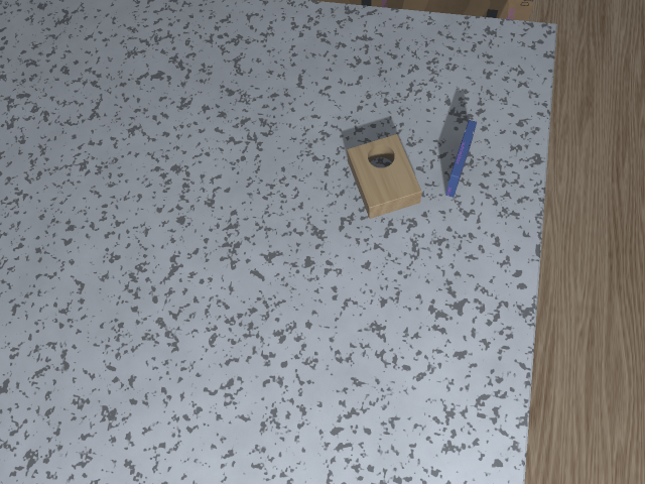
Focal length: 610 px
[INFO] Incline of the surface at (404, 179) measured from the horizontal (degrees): 0
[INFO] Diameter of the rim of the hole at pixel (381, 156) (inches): 1.1
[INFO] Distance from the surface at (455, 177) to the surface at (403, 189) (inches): 2.1
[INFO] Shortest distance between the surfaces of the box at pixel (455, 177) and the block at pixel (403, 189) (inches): 1.1
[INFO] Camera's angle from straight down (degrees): 23
